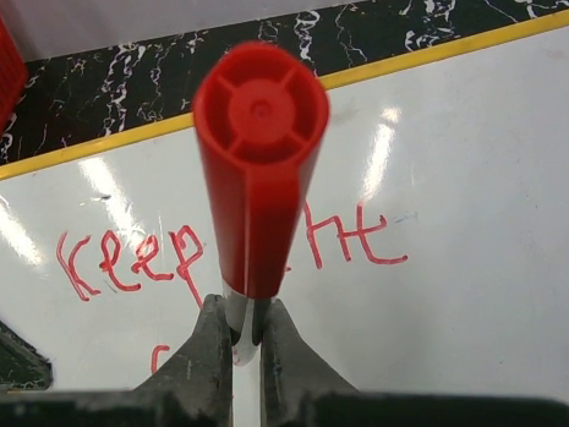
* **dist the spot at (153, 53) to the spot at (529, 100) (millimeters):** 462
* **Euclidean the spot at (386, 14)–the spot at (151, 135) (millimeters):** 406
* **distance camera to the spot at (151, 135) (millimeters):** 202
